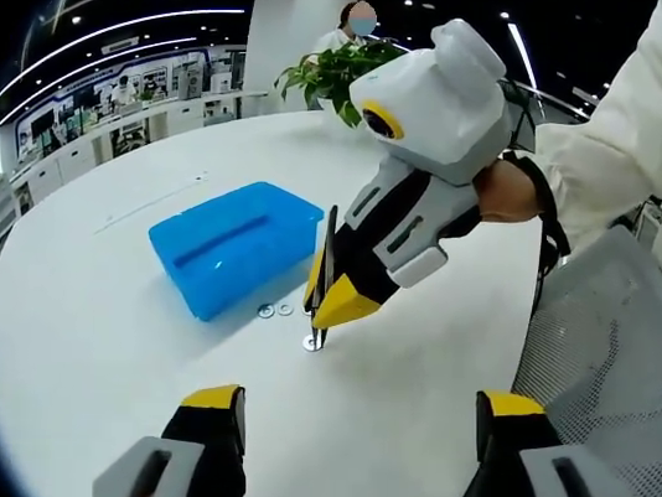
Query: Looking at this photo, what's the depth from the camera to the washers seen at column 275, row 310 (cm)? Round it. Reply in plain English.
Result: Close to 24 centimetres.
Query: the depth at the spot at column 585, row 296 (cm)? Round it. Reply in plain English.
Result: It's roughly 21 centimetres from the lens.
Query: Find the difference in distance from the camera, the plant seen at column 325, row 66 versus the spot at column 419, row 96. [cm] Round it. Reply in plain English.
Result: I'd say 49 centimetres.
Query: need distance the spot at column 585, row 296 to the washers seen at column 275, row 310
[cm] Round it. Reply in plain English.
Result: About 37 centimetres, straight-line.
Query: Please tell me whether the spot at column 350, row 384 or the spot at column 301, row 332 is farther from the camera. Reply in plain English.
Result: It's the spot at column 301, row 332.
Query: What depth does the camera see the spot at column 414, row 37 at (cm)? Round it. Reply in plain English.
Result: 330 centimetres.
